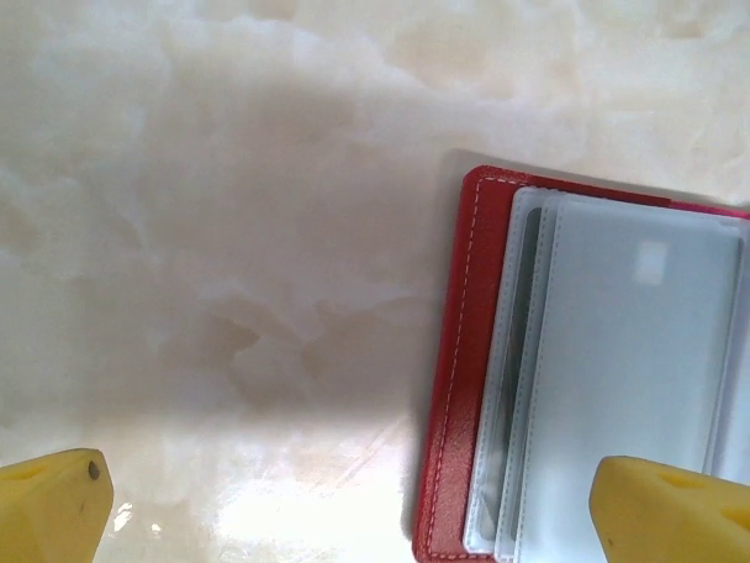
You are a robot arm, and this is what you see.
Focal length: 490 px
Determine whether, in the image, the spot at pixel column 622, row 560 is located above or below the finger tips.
below
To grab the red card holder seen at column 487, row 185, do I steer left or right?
right
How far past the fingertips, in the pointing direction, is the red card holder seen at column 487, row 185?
approx. 2.2 in
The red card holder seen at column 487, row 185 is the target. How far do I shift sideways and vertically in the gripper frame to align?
right: 1.4 in; up: 1.7 in
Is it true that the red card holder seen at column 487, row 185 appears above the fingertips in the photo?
yes
